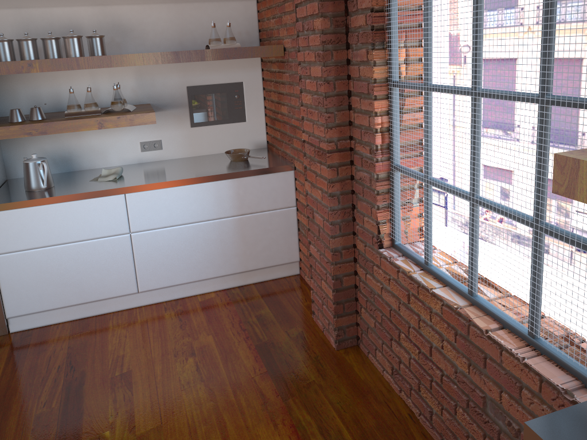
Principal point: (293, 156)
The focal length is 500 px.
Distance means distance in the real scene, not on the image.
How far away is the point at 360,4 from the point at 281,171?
156 centimetres

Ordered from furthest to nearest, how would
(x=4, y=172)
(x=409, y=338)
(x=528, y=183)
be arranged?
(x=528, y=183), (x=4, y=172), (x=409, y=338)

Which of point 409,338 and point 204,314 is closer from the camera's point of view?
point 409,338

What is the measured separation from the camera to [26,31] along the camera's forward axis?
3.57m

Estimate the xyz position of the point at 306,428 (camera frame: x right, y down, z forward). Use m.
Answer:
(0.06, 1.24, 2.29)

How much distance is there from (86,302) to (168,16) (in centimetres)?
214

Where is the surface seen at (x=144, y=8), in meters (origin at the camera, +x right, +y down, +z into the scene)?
(-1.12, -1.11, 3.79)

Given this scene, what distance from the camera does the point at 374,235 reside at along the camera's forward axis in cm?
253

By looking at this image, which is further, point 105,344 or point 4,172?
point 4,172

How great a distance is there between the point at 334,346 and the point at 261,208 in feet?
3.70

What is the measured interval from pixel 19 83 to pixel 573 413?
3.76 m

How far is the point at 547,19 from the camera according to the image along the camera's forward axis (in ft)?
4.71

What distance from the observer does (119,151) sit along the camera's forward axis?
392 cm

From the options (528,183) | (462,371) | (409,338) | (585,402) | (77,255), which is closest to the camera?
(585,402)

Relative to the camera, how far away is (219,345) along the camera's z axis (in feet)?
9.76

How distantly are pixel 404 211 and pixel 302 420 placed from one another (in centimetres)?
109

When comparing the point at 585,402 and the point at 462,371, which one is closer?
the point at 585,402

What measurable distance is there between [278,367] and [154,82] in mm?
2307

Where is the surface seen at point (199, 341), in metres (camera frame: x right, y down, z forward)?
(-0.56, 1.11, 3.04)

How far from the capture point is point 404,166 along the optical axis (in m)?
2.36

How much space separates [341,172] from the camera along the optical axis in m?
2.66

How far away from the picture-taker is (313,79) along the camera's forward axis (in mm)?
2695

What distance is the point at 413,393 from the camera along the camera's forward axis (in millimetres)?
2323
